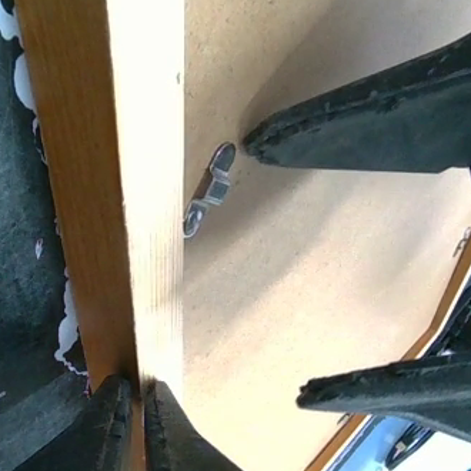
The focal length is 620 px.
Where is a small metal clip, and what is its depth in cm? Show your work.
Location: (216, 181)
Edge pixels: (189, 238), (234, 145)
Size in pixels = √((234 - 189)² + (238 - 145)²) = 103 px
Real size ≈ 2.3 cm
Depth = focal length × real size / size in pixels = 620 × 2.3 / 103 = 13.8 cm
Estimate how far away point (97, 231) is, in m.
0.112
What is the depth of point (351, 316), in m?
0.292
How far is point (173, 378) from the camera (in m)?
0.152
